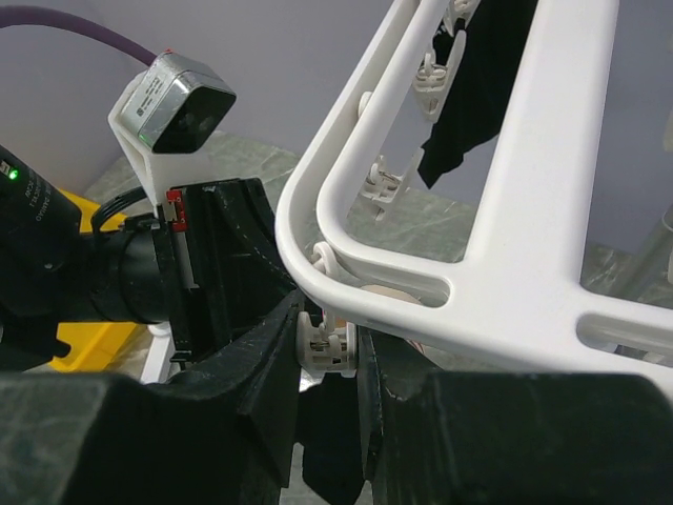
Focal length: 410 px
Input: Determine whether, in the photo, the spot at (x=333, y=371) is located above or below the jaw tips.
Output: below
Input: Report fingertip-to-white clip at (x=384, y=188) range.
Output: 5.5 cm
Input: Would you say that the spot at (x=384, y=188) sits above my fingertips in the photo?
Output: yes
